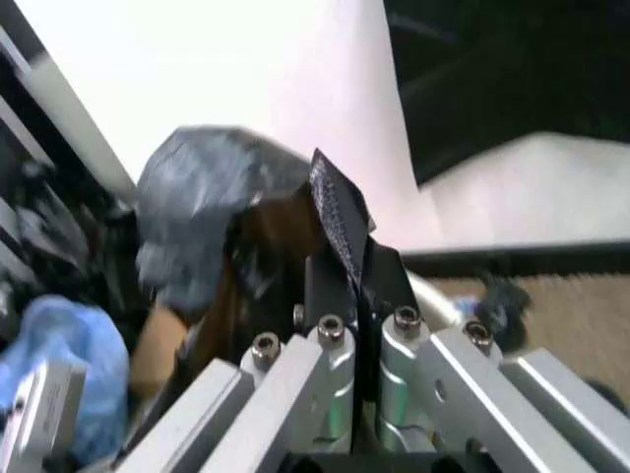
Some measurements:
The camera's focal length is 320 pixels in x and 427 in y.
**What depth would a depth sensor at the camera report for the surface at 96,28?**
52.2 cm.

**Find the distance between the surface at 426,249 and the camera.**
57.9 cm.

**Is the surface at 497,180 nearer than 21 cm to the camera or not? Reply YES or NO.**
NO.

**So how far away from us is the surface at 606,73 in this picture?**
32.7 cm.

